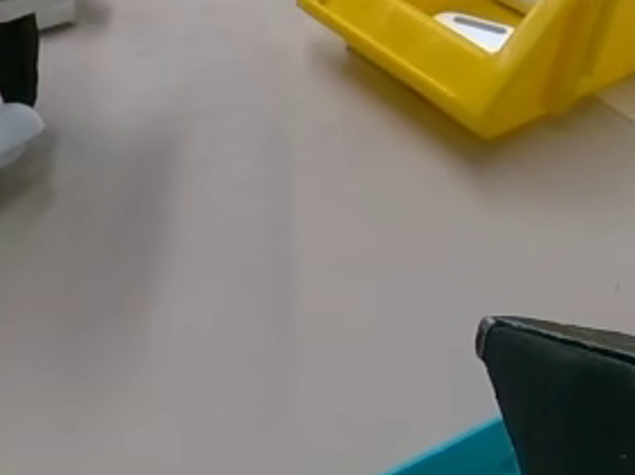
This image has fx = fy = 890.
the spot at pixel (196, 417) depth estimate: 28.8cm
range to the spot at pixel (456, 292): 34.3cm
viewer distance to the spot at pixel (380, 180): 39.0cm
